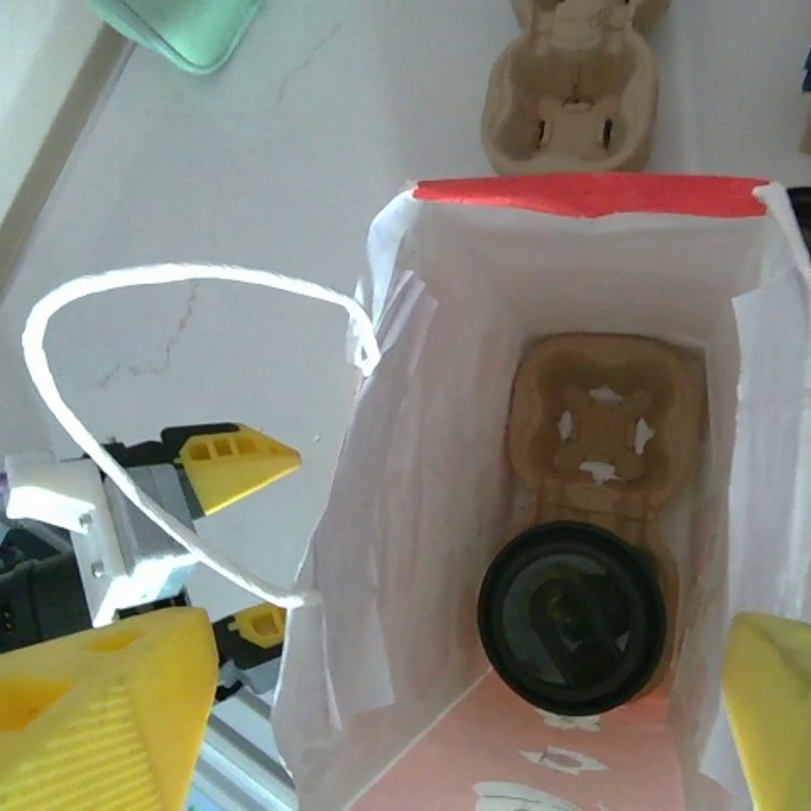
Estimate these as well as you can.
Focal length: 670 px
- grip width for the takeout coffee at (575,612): 8.6 cm.
